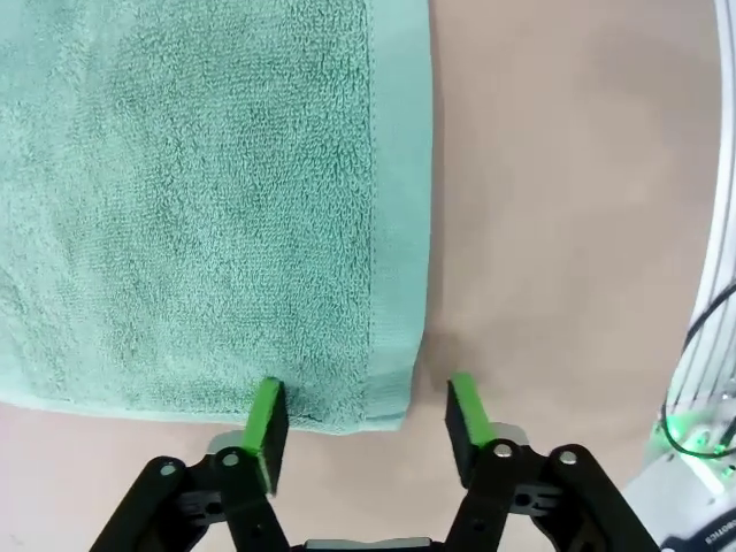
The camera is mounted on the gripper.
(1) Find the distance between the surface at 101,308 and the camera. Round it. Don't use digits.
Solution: fourteen centimetres
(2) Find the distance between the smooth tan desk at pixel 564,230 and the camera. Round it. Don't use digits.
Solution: thirteen centimetres
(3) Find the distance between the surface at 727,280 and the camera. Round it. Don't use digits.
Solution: twenty-nine centimetres
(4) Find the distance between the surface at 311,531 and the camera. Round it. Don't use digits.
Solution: nineteen centimetres
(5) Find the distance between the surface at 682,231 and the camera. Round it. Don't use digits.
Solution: thirteen centimetres
